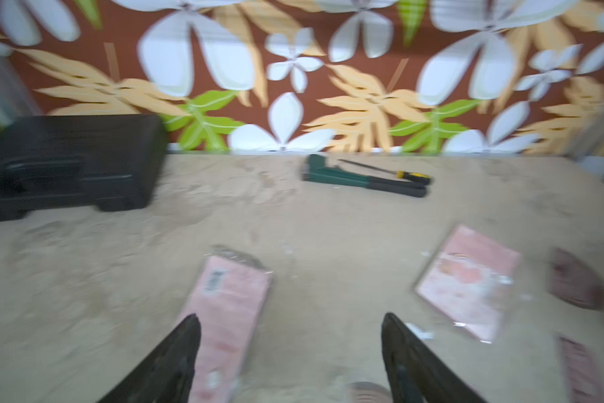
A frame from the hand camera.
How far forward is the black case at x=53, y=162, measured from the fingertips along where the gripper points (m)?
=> 0.232 meters more.
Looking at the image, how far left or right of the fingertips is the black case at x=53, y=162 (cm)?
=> Roughly 32.4 centimeters to the left for the black case at x=53, y=162.
